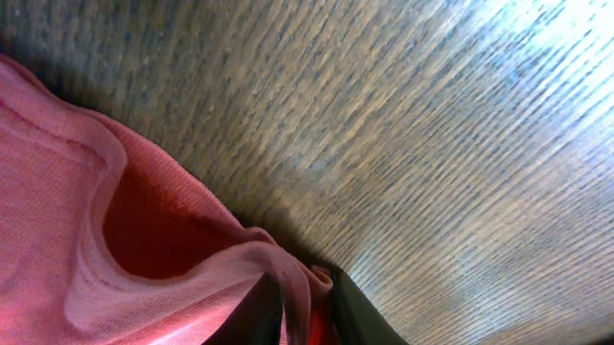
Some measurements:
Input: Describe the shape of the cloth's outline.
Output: It is irregular, with soft folds and a bunched-up corner.
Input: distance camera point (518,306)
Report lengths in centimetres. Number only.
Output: 10.2
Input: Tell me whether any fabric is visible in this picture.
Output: Yes, there is.
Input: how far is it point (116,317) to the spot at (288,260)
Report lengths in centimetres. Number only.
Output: 6.0
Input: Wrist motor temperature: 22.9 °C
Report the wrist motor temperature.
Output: 22.9 °C
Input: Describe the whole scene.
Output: A pinkish-red cloth lies folded and rumpled at the left and bottom of the view, on a brown surface with a wood-grain look. Dark gripper tips show at the bottom edge near a corner of the cloth. Bright light reflects off the surface toward the upper right.
